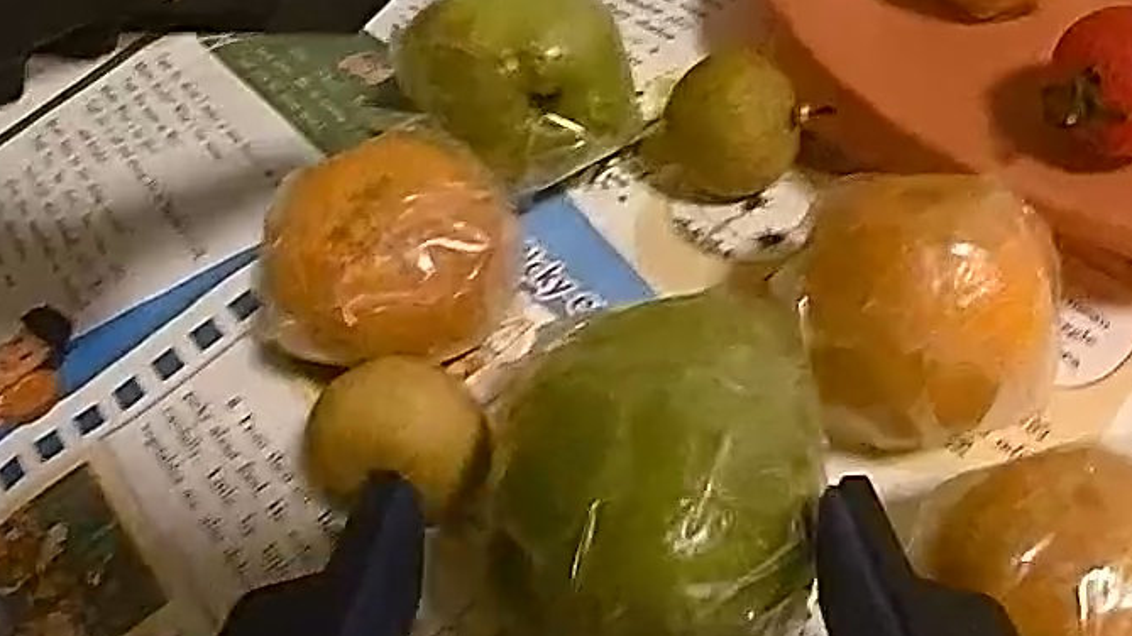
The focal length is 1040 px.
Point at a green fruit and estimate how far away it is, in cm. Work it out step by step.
Location: (662, 447)
Edge pixels: (492, 483), (820, 487)
Apparent size = √((820 − 492)² + (487 − 483)²) = 328 px
Real size ≈ 4.0 cm
Depth = focal length × real size / apparent size = 1040 × 4.0 / 328 = 12.7 cm
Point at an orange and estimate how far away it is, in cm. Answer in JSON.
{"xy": [926, 279], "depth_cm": 13.3}
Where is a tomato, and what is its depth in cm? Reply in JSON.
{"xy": [1122, 80], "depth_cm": 17.0}
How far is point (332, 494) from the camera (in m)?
0.151
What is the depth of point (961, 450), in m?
0.153
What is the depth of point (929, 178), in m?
0.148
